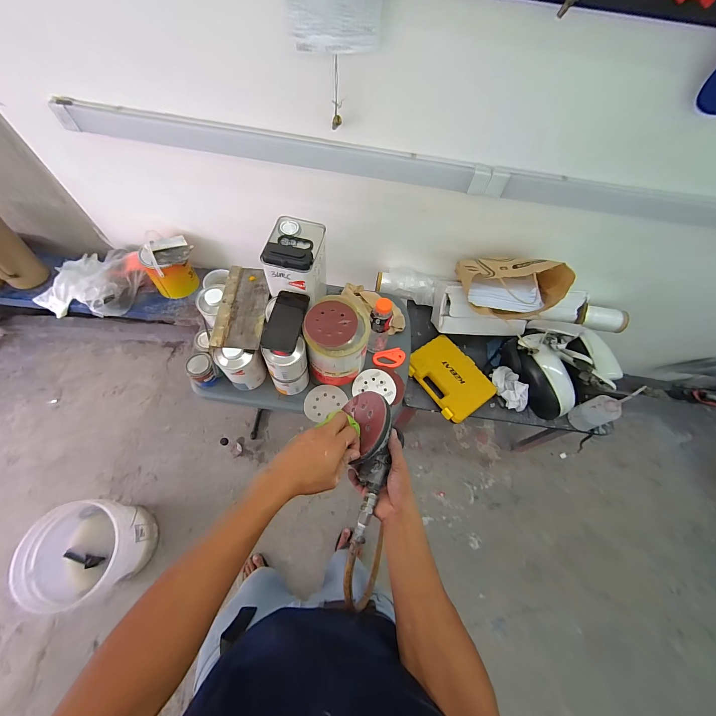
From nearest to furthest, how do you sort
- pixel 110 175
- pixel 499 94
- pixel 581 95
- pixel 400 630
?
pixel 400 630, pixel 581 95, pixel 499 94, pixel 110 175

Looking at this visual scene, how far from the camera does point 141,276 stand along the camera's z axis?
4.107 ft

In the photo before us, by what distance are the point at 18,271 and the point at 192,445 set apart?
957 millimetres

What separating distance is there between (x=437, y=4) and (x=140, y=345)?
1.84m

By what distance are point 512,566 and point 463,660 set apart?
1.24 m

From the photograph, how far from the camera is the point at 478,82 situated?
95.3cm

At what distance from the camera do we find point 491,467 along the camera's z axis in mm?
1478

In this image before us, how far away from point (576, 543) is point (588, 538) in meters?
0.06

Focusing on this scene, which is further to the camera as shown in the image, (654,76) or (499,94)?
(499,94)

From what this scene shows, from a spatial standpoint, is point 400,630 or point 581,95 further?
point 581,95

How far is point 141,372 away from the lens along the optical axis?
5.215 feet

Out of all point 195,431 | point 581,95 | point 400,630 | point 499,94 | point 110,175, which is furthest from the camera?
point 195,431

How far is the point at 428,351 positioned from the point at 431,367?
0.193 feet

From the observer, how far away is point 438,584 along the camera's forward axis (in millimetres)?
417

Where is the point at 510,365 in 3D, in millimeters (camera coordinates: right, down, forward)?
(515, 25, 1046)

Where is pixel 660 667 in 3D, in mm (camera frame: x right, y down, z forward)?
(1157, 1184, 1187)

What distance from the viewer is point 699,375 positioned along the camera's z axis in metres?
1.70

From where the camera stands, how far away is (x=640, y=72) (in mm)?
719

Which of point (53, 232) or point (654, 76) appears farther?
point (53, 232)

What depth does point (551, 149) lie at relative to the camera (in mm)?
967

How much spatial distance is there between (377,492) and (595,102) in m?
1.12

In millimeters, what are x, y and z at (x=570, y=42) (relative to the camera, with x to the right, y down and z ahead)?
(532, -790, 777)

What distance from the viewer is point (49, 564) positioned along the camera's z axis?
108.2cm
